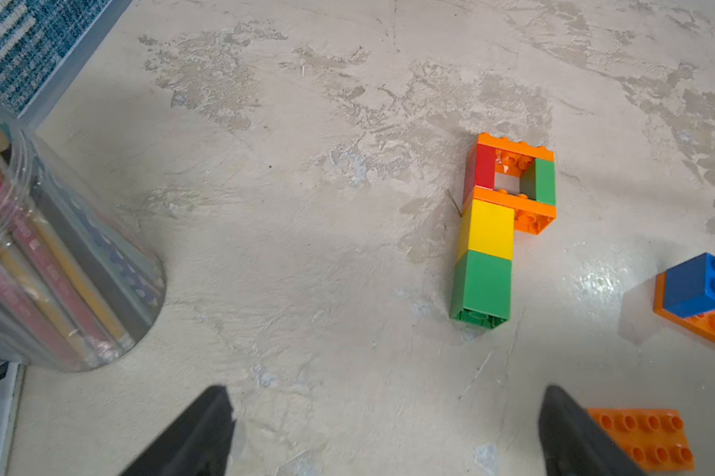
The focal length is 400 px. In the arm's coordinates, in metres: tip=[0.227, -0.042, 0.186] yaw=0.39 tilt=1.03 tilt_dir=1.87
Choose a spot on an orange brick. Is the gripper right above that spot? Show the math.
Orange brick: pixel (648, 433)
Going straight down, the gripper lands at: (348, 432)
Gap right in the picture ≈ 0.193 m
Gap up in the picture ≈ -0.001 m
Picture right, in the arm's axes = (cos(yaw), sin(yaw)) = (cos(0.39), sin(0.39)) = (0.925, 0.380)
Picture up, in the arm's axes = (-sin(yaw), cos(yaw)) = (-0.380, 0.925)
Move = gap right × picture right + gap up × picture up = 0.193 × (0.925, 0.380) + (-0.001) × (-0.380, 0.925) = (0.179, 0.072) m
New position = tip + move = (0.227, -0.042) + (0.179, 0.072) = (0.406, 0.030) m
Length of the move = √(0.179² + 0.072²) = 0.193 m
Lined up (within 0.02 m)? 0.193 ≥ 0.02, so no
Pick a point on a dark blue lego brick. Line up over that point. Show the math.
Dark blue lego brick: pixel (695, 280)
Going straight down, the gripper lands at: (348, 432)
Gap right in the picture ≈ 0.232 m
Gap up in the picture ≈ 0.083 m
Picture right, in the arm's axes = (cos(yaw), sin(yaw)) = (cos(0.39), sin(0.39)) = (0.925, 0.380)
Picture up, in the arm's axes = (-sin(yaw), cos(yaw)) = (-0.380, 0.925)
Move = gap right × picture right + gap up × picture up = 0.232 × (0.925, 0.380) + 0.083 × (-0.380, 0.925) = (0.183, 0.165) m
New position = tip + move = (0.227, -0.042) + (0.183, 0.165) = (0.410, 0.123) m
Length of the move = √(0.183² + 0.165²) = 0.246 m
Already lined up (within 0.02 m)? 0.246 ≥ 0.02, so no
